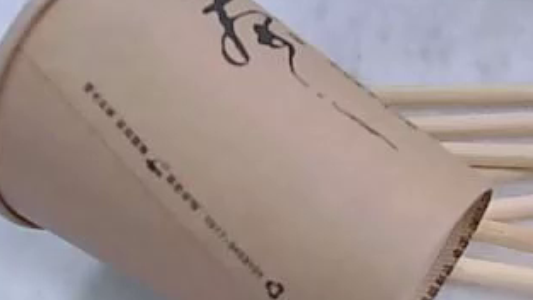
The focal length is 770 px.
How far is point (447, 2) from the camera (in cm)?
19.4
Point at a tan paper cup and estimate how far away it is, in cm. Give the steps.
Position in the image: (159, 125)
Endpoints: (149, 284), (296, 38)
Apparent size = sqrt((296 - 149)**2 + (284 - 38)**2) = 287 px
Real size ~ 4.9 cm
Depth = focal length * real size / apparent size = 770 * 4.9 / 287 = 13.1 cm
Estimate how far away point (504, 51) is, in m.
0.186
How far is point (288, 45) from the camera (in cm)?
13.0
